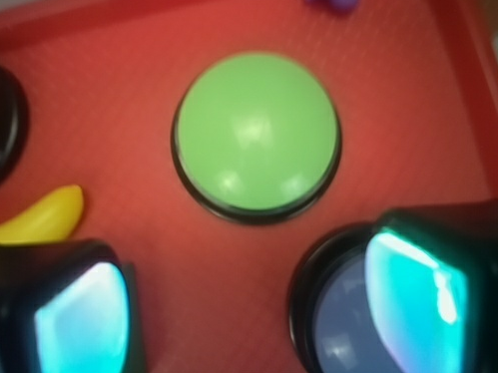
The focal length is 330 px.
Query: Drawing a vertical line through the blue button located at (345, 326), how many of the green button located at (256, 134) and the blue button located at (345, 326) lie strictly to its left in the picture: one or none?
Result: One.
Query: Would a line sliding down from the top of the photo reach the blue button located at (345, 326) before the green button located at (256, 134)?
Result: No.
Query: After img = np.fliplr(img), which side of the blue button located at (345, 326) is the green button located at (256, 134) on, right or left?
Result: Right.
